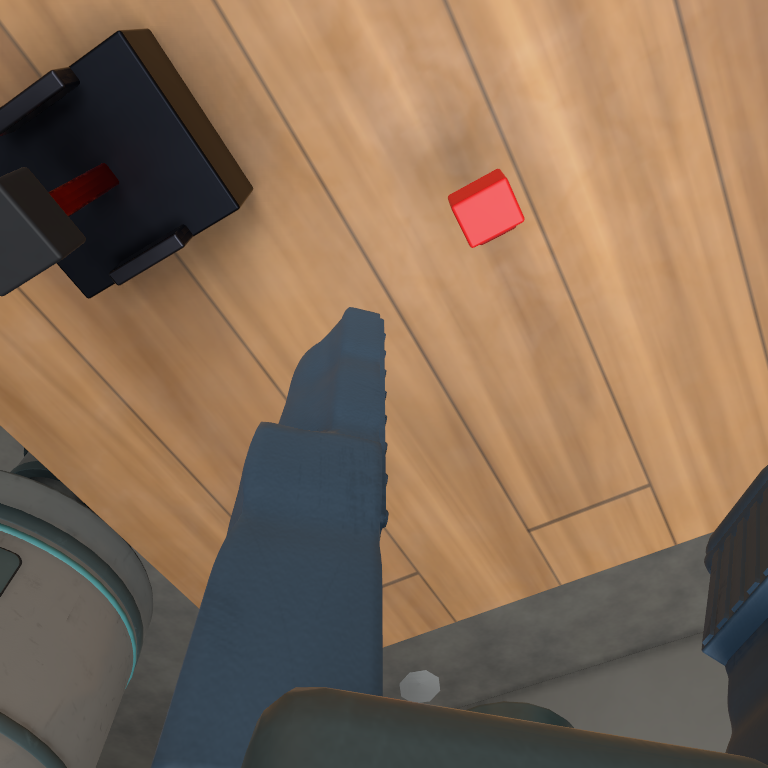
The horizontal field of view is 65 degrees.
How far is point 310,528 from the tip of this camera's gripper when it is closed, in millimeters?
76

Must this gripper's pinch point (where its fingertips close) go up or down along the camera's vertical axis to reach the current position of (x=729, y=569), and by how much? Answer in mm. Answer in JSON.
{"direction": "down", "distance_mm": 43}

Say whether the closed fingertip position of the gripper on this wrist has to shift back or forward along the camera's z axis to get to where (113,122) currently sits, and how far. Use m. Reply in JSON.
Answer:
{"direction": "forward", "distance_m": 0.198}

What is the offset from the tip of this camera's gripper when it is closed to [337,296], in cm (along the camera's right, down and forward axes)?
(-3.2, -6.3, 30.8)

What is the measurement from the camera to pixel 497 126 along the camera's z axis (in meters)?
0.397

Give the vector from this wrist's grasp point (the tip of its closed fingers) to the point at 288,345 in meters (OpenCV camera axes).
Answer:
(-0.072, -0.028, 0.330)

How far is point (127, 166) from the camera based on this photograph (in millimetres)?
361

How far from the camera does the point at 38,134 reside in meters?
0.352

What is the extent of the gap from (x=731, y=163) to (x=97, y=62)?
400mm

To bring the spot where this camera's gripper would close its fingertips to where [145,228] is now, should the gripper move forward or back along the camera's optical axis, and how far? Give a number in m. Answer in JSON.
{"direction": "forward", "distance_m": 0.230}

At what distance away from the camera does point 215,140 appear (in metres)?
0.387

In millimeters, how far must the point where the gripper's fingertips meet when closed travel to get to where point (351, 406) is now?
46

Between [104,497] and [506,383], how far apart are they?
381 millimetres

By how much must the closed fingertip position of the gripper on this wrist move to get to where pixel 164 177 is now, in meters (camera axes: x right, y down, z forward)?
(-0.129, -0.121, 0.214)

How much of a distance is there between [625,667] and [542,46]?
79.53 inches

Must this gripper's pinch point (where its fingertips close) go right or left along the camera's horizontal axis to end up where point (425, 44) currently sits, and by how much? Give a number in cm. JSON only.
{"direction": "right", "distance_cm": 2.9}

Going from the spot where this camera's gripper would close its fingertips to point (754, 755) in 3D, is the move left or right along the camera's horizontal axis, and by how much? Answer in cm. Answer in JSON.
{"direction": "right", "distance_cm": 5.9}

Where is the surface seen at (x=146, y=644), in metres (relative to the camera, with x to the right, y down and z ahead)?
(-0.750, 0.823, 1.915)

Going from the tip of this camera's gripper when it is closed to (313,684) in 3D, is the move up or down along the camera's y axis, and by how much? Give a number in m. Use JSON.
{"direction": "down", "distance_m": 0.032}

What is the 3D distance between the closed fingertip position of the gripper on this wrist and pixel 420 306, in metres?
0.319
